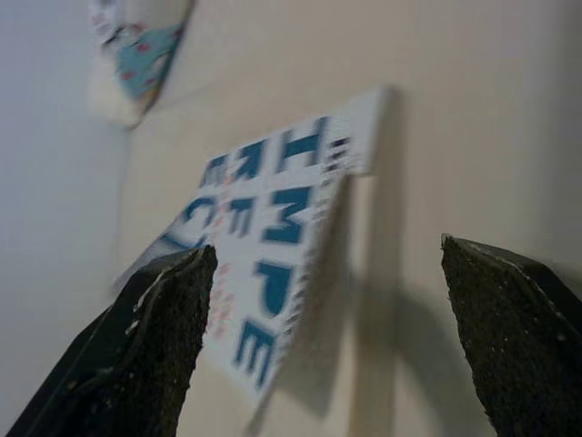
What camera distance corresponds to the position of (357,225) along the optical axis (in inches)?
6.10

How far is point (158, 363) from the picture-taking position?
2.72 inches

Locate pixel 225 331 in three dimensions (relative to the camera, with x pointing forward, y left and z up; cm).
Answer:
(22.1, 4.0, -6.7)

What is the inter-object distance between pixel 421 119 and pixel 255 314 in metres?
0.124

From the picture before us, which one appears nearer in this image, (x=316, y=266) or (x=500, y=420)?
(x=500, y=420)

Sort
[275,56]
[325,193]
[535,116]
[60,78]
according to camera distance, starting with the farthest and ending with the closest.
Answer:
1. [60,78]
2. [275,56]
3. [325,193]
4. [535,116]

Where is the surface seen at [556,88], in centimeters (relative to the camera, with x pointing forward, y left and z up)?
(11.0, -7.9, 3.9)

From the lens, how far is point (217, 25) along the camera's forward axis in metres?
0.378

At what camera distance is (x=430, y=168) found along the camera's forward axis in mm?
135

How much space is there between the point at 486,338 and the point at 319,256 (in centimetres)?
9.1

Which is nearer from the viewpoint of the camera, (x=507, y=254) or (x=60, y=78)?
(x=507, y=254)

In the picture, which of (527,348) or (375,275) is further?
(375,275)

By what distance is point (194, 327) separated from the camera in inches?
3.60

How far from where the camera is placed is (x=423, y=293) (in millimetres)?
129

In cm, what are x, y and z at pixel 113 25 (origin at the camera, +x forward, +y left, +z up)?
(46.9, 22.7, 24.4)

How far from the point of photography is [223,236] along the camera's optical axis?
0.825 ft

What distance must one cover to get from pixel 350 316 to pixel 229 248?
112 mm

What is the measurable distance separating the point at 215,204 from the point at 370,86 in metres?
0.155

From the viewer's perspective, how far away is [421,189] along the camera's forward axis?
13.6 centimetres

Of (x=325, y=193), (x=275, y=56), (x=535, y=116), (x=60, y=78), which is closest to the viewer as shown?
(x=535, y=116)

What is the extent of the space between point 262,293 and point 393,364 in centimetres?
7.9

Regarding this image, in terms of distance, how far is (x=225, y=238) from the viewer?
248 mm

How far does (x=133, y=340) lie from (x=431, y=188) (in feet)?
0.357
